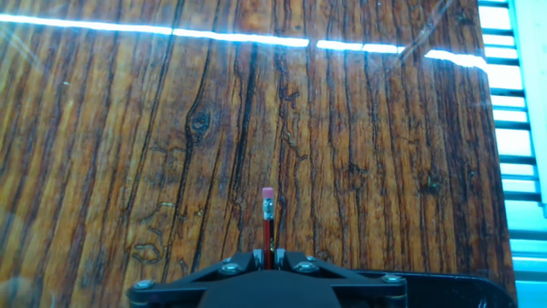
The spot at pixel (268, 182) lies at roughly 393 mm from the camera.
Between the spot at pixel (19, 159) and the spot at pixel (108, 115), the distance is 93 mm.
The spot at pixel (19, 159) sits 384 mm from the camera.
